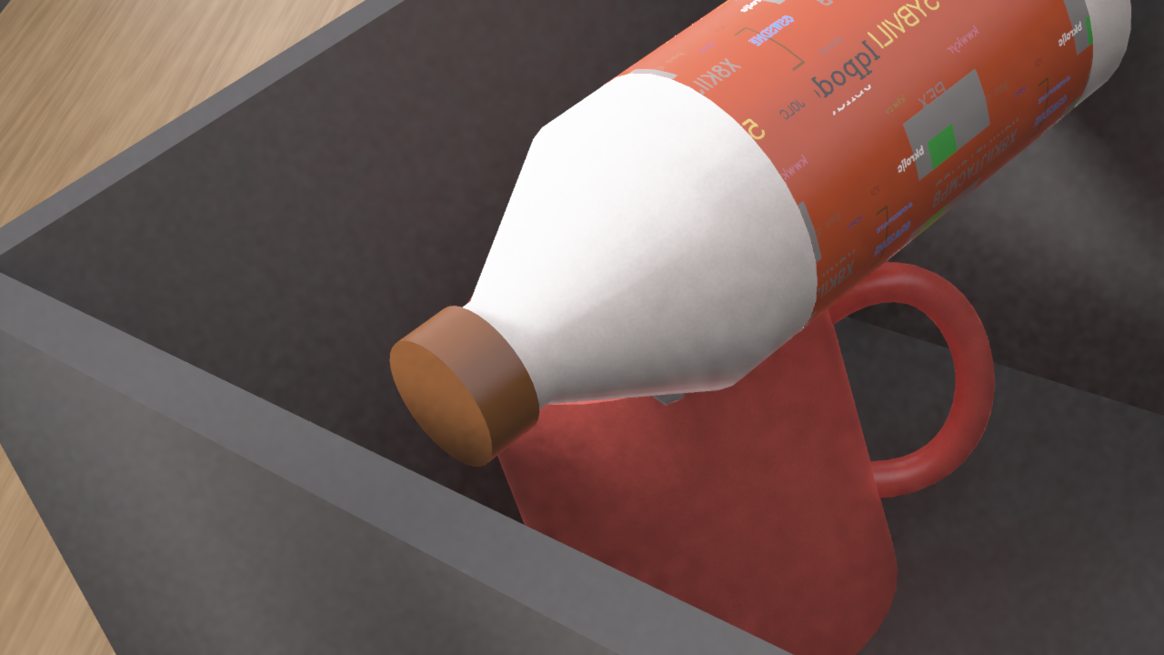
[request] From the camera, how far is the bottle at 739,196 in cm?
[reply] 41.2 centimetres
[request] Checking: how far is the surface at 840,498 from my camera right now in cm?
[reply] 51.1 centimetres
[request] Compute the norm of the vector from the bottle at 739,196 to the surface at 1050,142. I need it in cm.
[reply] 16.1 centimetres
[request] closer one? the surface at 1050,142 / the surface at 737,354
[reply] the surface at 737,354
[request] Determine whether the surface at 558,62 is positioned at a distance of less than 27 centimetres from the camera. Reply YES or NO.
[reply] NO
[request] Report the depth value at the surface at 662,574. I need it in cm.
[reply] 50.0 centimetres
